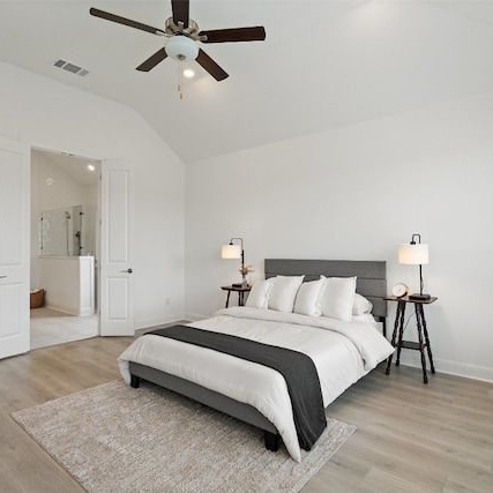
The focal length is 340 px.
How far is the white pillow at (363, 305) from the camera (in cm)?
390.2
